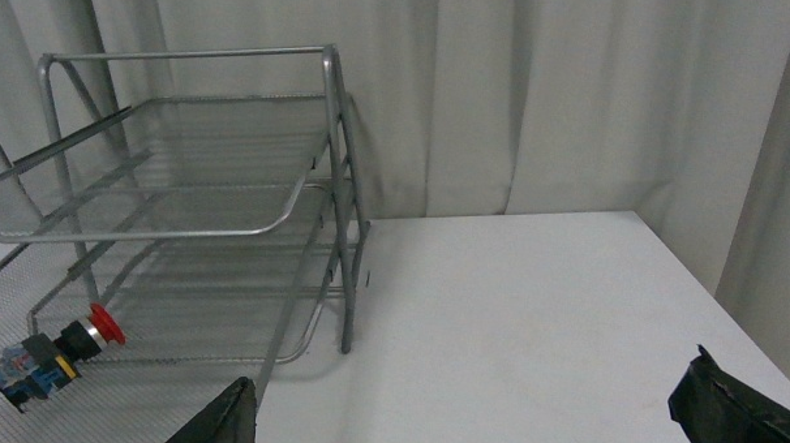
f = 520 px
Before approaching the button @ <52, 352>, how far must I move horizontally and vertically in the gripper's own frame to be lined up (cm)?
24.8 cm to the left / 15.8 cm down
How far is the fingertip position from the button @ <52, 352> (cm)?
35.3 cm
